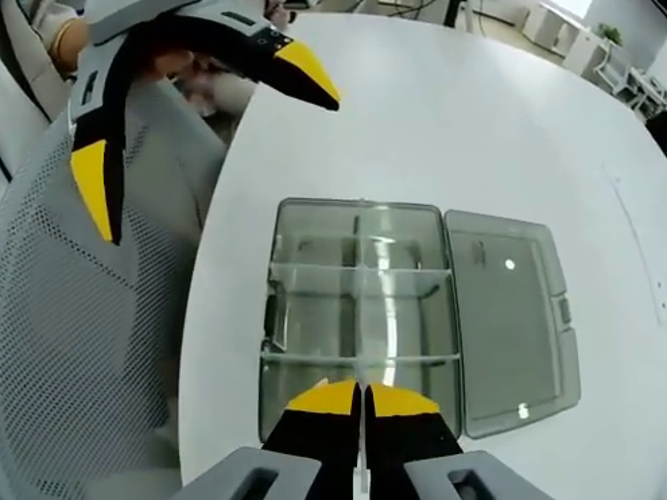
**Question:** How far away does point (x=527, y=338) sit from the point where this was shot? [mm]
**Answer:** 170 mm.

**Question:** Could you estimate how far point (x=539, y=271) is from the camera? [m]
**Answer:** Point (x=539, y=271) sits about 0.193 m away.

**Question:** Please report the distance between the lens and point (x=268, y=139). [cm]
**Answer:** Maybe 29.3 cm.

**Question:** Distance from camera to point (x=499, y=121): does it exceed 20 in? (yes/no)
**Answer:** no

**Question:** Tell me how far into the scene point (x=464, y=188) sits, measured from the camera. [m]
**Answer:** It's about 0.264 m away.

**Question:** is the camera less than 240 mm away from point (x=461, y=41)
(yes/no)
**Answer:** no

